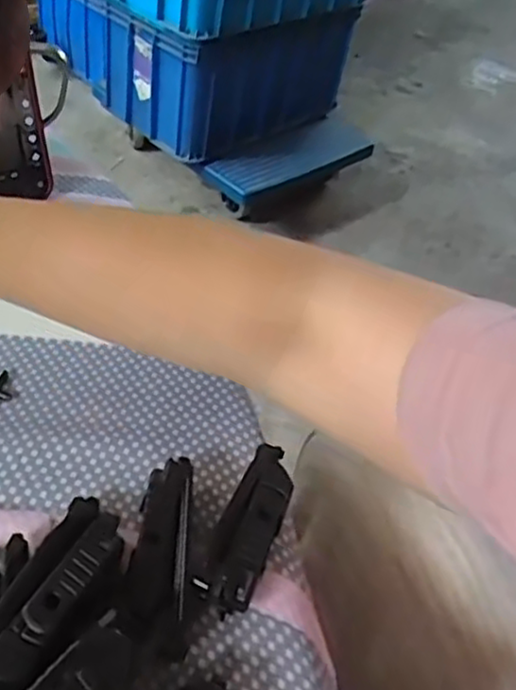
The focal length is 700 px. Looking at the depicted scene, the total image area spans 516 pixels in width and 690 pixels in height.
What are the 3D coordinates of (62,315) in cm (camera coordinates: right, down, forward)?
(-9.3, -1.4, 32.5)

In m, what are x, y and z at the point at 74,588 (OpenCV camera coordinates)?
(-0.063, 0.081, 0.241)

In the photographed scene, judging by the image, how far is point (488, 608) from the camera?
0.41 m

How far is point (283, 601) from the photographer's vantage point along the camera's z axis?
30.0 centimetres

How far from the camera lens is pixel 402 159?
2.22m

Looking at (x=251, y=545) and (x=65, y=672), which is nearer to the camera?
(x=65, y=672)

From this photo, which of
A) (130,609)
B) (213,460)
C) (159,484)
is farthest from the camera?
(213,460)

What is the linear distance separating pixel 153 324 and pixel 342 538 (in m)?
0.19

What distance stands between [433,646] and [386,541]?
60 mm

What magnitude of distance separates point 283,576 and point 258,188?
152.6 cm

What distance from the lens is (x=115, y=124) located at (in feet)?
6.85

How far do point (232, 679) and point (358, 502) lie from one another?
16.6cm

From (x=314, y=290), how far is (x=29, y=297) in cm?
13.2

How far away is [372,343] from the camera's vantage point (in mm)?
297

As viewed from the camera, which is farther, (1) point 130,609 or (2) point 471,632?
(2) point 471,632

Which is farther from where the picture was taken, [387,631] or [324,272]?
[387,631]

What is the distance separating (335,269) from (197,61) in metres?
1.39

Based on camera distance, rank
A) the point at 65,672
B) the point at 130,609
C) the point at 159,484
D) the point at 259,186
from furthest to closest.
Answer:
the point at 259,186
the point at 159,484
the point at 130,609
the point at 65,672

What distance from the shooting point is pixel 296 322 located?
30.9cm

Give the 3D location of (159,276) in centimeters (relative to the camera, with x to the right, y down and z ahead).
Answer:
(-4.5, -3.1, 31.1)

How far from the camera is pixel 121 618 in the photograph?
268mm

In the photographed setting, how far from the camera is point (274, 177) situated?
1.85m

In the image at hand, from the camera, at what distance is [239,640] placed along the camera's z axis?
0.29m
